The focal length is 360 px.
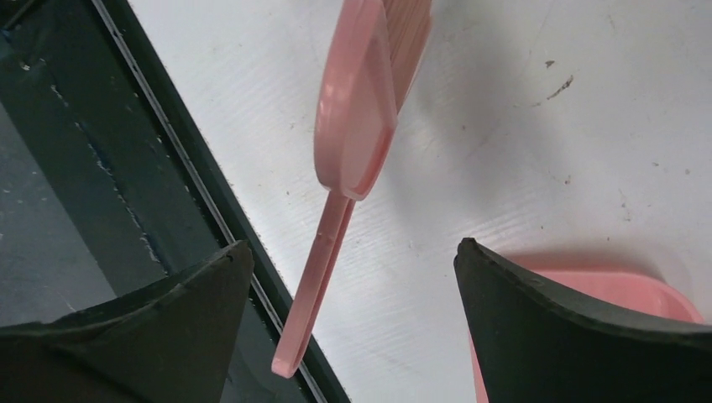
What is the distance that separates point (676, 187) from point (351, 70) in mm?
222

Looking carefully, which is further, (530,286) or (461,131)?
(461,131)

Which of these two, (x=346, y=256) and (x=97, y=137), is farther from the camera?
(x=97, y=137)

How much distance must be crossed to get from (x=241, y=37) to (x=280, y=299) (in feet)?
0.66

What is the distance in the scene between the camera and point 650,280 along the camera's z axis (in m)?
0.22

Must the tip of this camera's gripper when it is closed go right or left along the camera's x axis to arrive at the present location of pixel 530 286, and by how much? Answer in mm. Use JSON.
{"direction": "right", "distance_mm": 48}

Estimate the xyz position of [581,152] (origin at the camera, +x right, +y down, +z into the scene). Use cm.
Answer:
(13.8, -3.0, 21.8)

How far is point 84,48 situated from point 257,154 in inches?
6.74

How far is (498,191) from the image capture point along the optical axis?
9.23 inches

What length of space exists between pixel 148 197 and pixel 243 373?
0.574ft

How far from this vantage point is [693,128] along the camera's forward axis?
7.95 inches

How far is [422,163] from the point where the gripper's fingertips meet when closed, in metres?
0.11

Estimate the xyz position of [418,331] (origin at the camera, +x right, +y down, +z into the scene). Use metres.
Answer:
(0.047, 0.097, 0.268)

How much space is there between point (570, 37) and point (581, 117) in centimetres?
4.6

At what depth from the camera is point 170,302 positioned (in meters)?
0.08

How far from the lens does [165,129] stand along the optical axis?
0.957 ft

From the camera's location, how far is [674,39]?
0.643 ft

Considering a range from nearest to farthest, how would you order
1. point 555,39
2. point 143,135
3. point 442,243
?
point 555,39 < point 442,243 < point 143,135

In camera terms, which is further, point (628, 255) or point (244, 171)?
point (244, 171)

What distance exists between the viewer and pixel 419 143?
0.790 ft

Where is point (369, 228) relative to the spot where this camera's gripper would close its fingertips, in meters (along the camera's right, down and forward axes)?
(0.012, 0.002, 0.112)

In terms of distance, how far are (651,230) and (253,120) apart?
0.27m

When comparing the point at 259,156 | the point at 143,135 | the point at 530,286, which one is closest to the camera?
the point at 530,286

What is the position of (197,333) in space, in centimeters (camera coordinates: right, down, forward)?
(-4.3, 3.6, 9.7)

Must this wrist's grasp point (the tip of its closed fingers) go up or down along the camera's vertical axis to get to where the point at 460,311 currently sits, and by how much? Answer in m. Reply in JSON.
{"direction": "down", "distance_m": 0.061}

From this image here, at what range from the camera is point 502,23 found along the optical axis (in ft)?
0.70

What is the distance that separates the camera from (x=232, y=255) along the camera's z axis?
0.409ft
